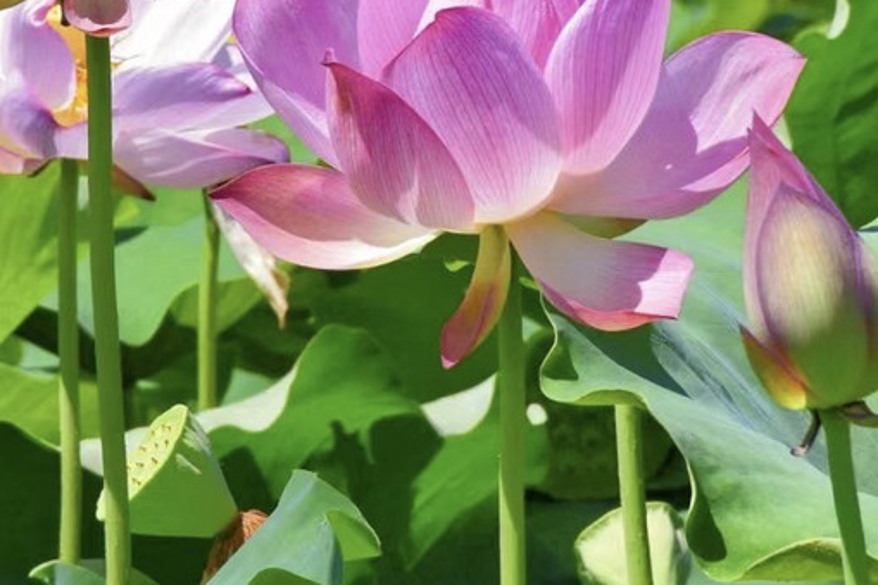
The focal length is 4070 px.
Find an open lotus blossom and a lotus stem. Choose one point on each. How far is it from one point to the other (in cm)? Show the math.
Open lotus blossom: at (495, 113), depth ~ 148.5 cm
Lotus stem: at (111, 468), depth ~ 154.4 cm
Offset in the image plane ~ 19.9 cm
Depth offset = 154.4 - 148.5 = 5.9 cm
Total distance = sqrt(offset in the image plane**2 + depth offset**2) = sqrt(19.9**2 + 5.9**2) = 20.8 cm
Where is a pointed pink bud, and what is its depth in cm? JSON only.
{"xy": [811, 289], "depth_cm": 141.6}
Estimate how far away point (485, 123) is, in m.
1.49
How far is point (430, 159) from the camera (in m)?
1.48
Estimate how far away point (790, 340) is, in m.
1.43
